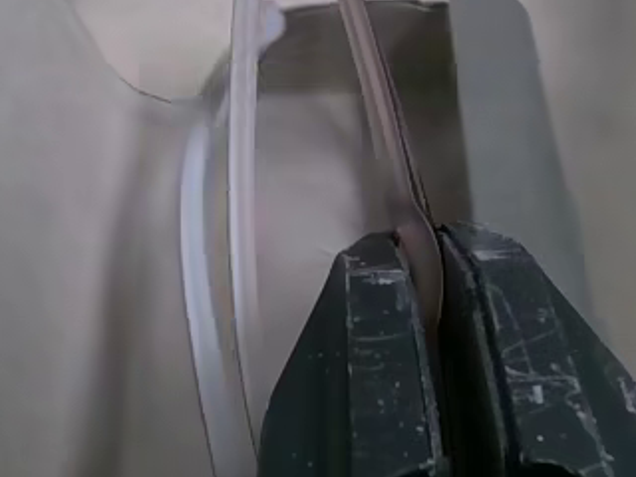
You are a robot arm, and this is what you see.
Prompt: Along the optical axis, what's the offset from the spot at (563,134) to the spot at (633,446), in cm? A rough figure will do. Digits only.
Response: -9

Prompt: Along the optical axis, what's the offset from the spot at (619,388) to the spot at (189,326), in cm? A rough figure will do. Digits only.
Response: 7

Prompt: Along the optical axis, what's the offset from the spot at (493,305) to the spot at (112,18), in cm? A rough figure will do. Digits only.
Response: 9

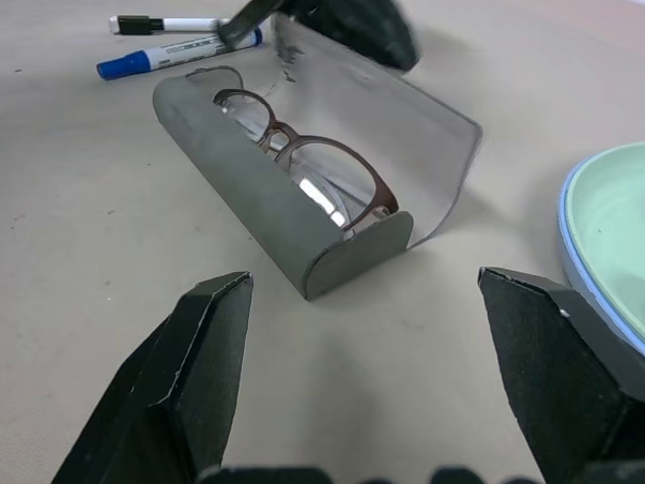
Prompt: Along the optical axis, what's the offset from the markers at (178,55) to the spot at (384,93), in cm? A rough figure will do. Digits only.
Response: -8

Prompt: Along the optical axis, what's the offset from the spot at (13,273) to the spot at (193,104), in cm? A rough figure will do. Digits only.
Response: 5

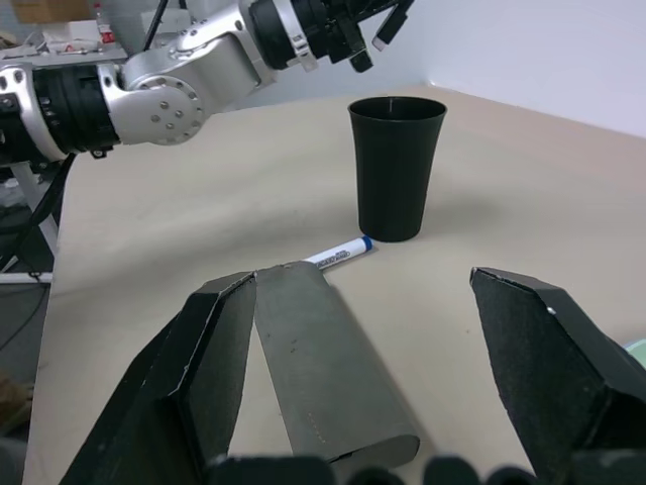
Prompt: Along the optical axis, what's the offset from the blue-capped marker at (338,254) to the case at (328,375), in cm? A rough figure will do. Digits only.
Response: -11

